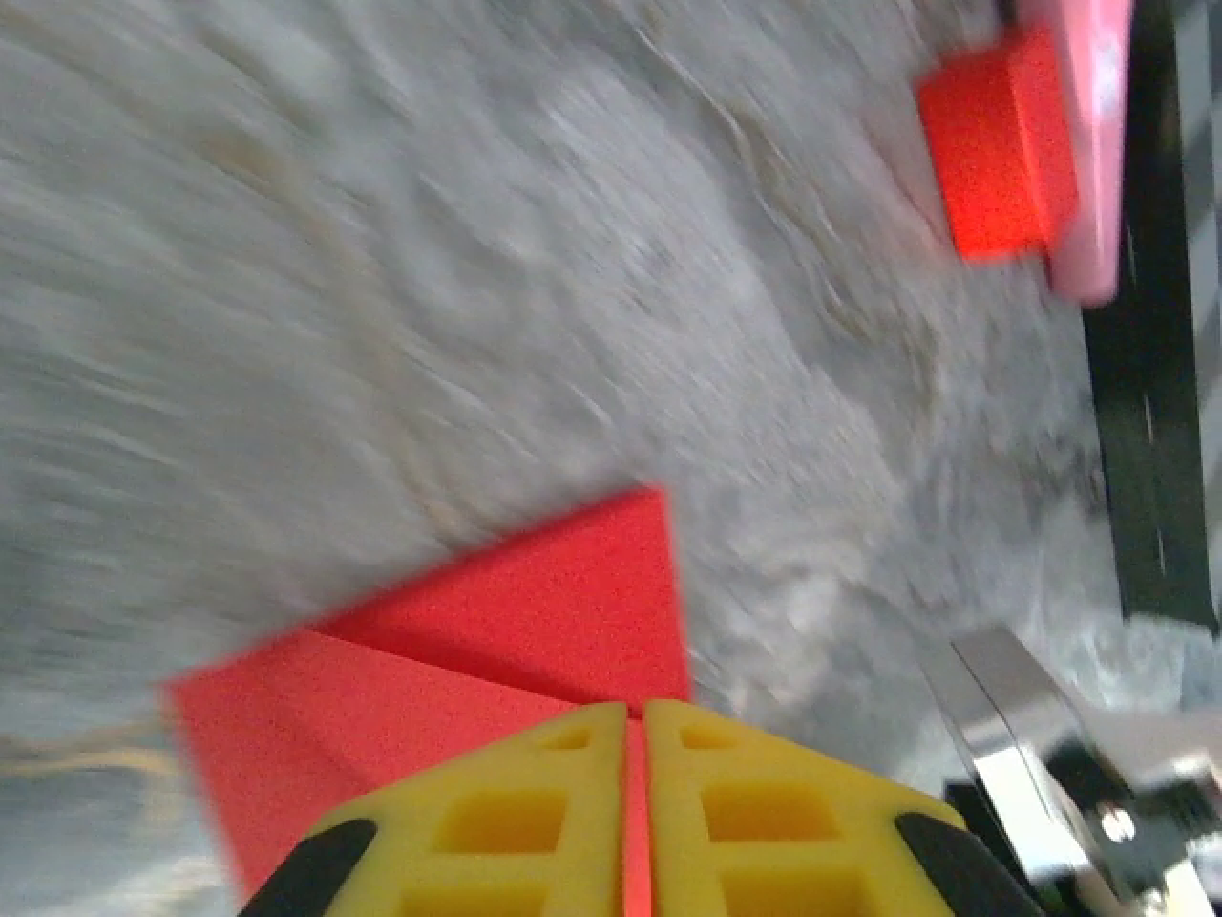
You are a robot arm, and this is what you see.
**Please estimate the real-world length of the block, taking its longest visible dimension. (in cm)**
Roughly 6.3 cm at its longest.

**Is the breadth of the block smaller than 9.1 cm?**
yes

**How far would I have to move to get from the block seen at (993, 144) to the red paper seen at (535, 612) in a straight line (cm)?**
About 19.2 cm.

